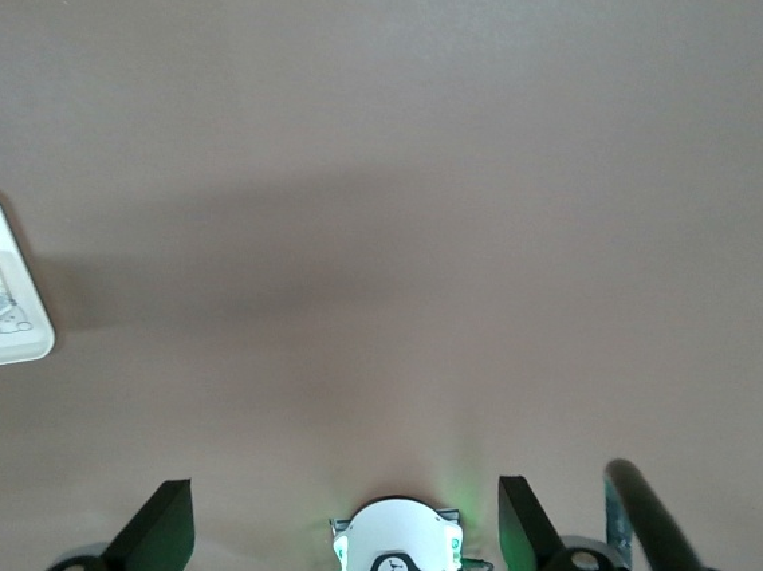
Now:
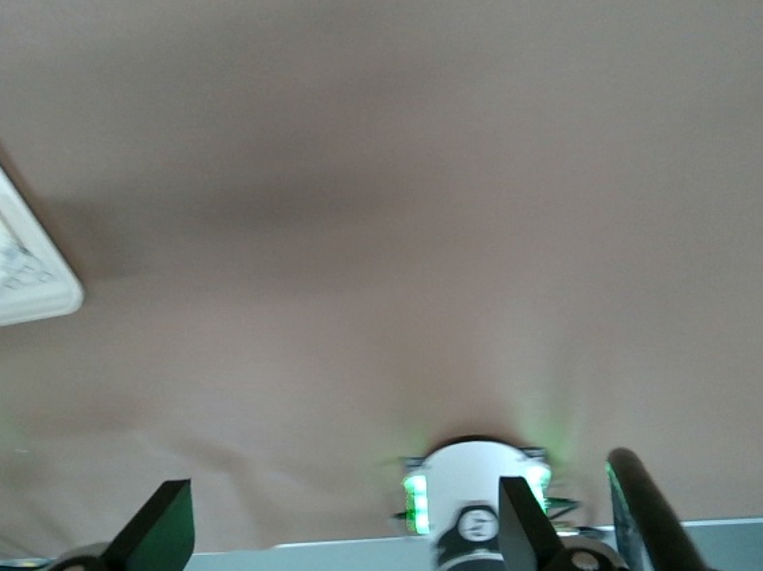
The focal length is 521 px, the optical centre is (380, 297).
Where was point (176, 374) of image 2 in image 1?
[126, 426]
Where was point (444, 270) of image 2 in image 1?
[365, 333]
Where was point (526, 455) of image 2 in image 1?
[441, 516]
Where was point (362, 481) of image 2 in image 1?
[291, 548]
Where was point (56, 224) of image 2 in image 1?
[45, 280]
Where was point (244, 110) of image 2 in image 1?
[213, 197]
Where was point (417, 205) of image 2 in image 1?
[343, 277]
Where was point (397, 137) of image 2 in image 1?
[328, 223]
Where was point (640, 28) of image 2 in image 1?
[497, 157]
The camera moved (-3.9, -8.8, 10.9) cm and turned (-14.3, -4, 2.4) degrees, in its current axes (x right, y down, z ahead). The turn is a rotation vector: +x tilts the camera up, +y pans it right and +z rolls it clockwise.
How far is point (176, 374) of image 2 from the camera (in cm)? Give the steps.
In image 1: (126, 426)
Lens distortion: small
Without the rotation = (126, 426) rotated by (14.3, 4, -2.4) degrees = (179, 301)
Shift in y = 301 - 374 = -73 px
Pixels from centre = 301 - 297 = 4 px
Depth = (focal length · move down - pixels from centre · move ahead) / shift = (521 · (-8.8) - 4 · 10.9) / (-73) = (-4584.8 - 43.6) / (-73) = -4628.4 / (-73) = 63.4 cm
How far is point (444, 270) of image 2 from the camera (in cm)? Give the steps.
In image 1: (365, 333)
Lens distortion: small
Without the rotation = (365, 333) rotated by (14.3, 4, -2.4) degrees = (400, 202)
Shift in y = 202 - 270 = -68 px
Pixels from centre = 202 - 297 = -95 px
Depth = (focal length · move down - pixels from centre · move ahead) / shift = (521 · (-8.8) - (-95) · 10.9) / (-68) = (-4584.8 - (-1035.5)) / (-68) = -3549.3 / (-68) = 52.2 cm
